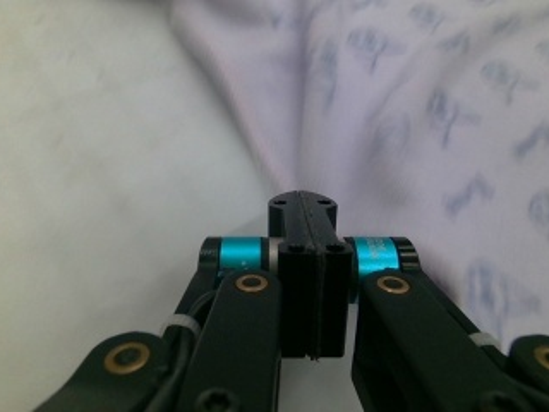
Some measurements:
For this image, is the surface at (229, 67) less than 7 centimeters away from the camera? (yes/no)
no
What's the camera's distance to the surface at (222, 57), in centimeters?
It's roughly 15.4 centimeters from the lens.
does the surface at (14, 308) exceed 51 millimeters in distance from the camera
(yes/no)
yes
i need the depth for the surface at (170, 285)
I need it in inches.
Looks like 4.0 inches.
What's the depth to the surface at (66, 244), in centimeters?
The surface at (66, 244) sits about 10.2 centimeters away.
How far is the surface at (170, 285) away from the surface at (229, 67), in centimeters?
I get 9.3 centimeters.
